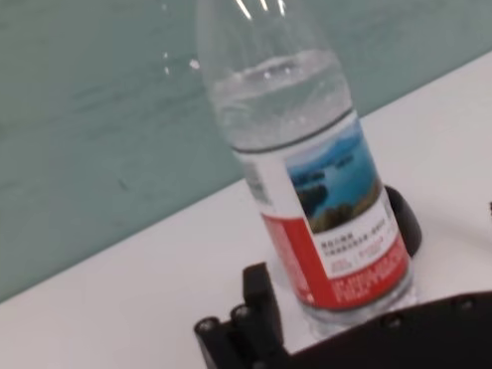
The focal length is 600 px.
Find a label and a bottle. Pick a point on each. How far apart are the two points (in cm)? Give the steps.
Label: at (317, 190), depth: about 26.4 cm
Bottle: at (277, 91), depth: about 25.2 cm
Difference across the image: about 4.7 cm
Depth difference = 26.4 - 25.2 = 1.2 cm
Distance = sqrt(difference across the image^2 + depth difference^2) = sqrt(4.7^2 + 1.2^2) = 4.9 cm
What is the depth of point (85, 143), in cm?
52.8
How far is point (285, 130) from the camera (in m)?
0.26
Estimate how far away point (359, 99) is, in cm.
62.0
